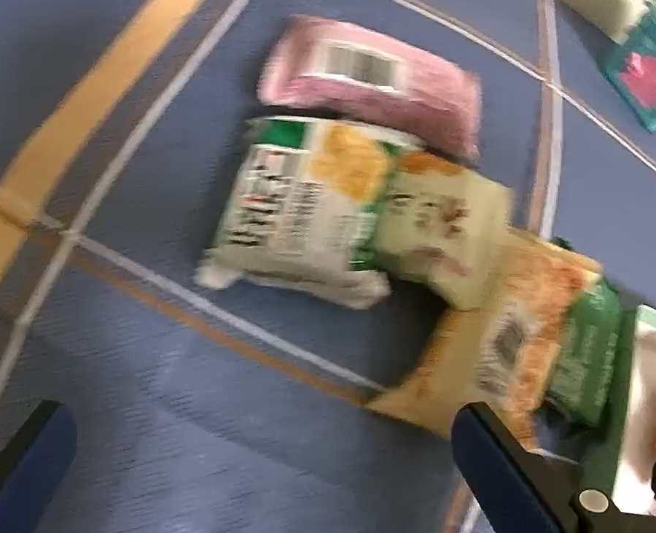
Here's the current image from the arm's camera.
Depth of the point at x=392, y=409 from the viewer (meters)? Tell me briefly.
The estimated depth of the point at x=392, y=409 from the camera is 0.162 meters.
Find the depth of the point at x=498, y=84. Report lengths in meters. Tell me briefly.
The camera sees the point at x=498, y=84 at a depth of 0.246 meters.
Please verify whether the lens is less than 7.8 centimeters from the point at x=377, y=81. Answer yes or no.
no
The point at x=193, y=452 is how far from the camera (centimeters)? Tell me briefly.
Measured from the camera, the point at x=193, y=452 is 14.8 centimeters away.
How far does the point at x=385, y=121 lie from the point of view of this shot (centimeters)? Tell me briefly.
The distance from the camera to the point at x=385, y=121 is 19.2 centimeters.
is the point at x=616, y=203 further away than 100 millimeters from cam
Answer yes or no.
yes
